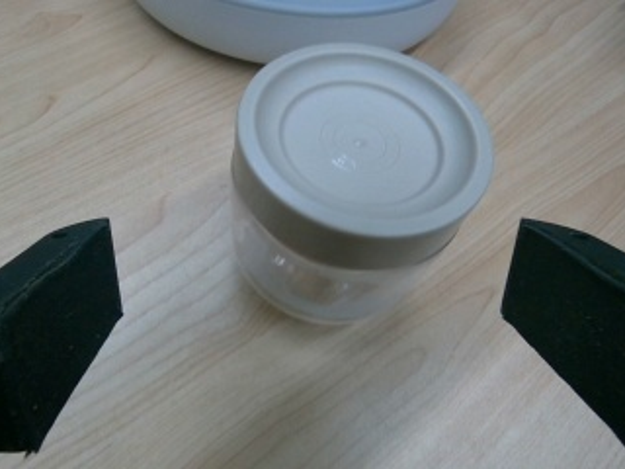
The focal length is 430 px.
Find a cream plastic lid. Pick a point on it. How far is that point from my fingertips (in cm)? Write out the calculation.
Where the fingertips would meet: at (315, 242), depth: about 11.2 cm
Cream plastic lid: at (362, 163), depth: about 12.9 cm
Forward = object depth - fingertip depth = 12.9 - 11.2 = 1.7 cm
Right of the fingertips: about 1.6 cm
Down from the fingertips: about -2.4 cm
Straight-line distance = sqrt(forward^2 + right^2 + down^2) = sqrt(1.7^2 + 1.6^2 + (-2.4)^2) = 3.3 cm
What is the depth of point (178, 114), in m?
0.241
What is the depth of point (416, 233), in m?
0.111
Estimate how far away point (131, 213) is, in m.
0.206
